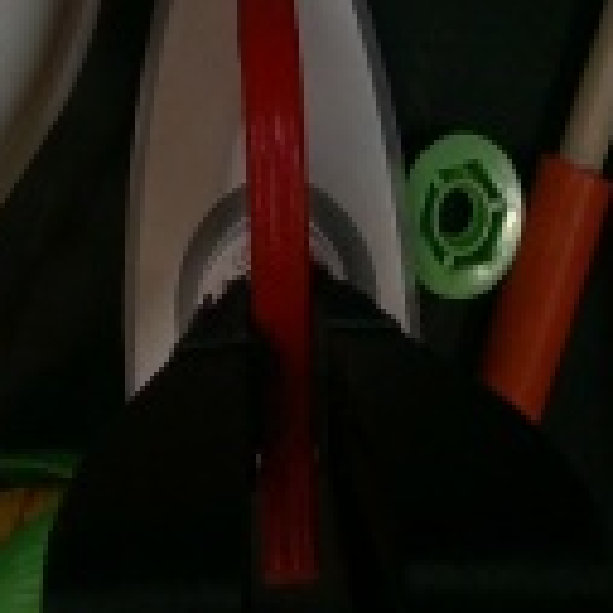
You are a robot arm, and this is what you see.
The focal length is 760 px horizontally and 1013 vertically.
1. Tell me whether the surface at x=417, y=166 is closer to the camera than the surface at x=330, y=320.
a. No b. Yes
a. No
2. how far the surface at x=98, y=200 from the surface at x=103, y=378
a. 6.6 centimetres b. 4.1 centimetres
b. 4.1 centimetres
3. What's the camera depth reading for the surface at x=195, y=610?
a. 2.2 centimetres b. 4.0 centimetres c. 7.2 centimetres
c. 7.2 centimetres
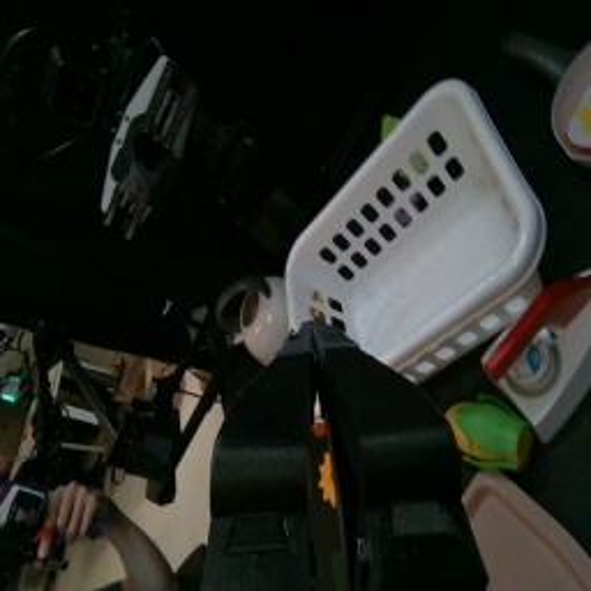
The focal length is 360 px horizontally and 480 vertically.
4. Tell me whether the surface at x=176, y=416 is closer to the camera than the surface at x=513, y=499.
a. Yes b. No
b. No
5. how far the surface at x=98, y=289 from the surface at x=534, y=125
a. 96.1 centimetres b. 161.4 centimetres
a. 96.1 centimetres
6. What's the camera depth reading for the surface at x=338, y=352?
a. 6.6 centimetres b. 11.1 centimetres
b. 11.1 centimetres
